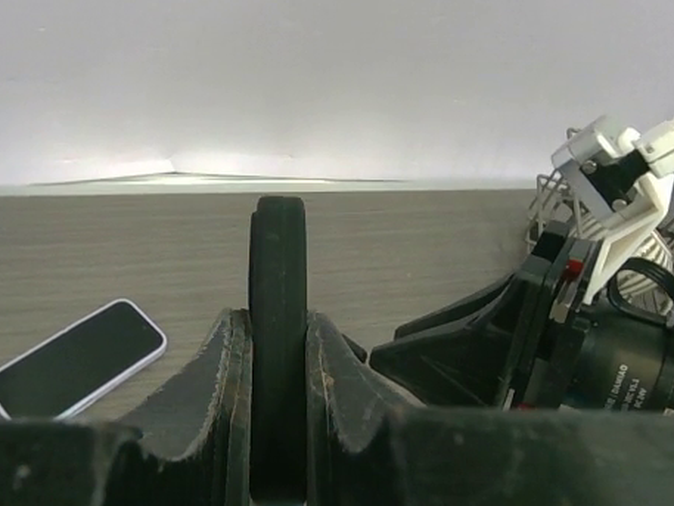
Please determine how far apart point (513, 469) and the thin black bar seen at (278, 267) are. About 10.3 centimeters, straight-line.
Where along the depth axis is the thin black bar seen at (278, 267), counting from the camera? Maybe 13.4 centimeters.
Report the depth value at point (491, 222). Roughly 78.7 centimeters.
